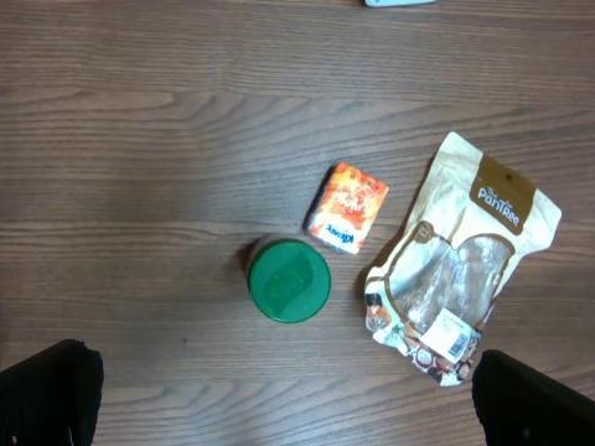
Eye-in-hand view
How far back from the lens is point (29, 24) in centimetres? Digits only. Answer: 35.5
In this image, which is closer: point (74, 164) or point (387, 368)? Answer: point (74, 164)
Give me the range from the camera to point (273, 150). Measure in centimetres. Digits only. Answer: 39.5
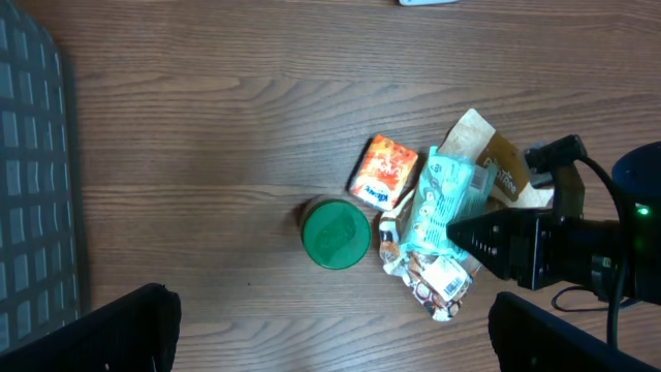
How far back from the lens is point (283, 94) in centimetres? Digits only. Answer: 38.8
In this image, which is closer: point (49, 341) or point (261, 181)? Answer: point (49, 341)
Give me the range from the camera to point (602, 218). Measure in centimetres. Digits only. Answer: 44.9
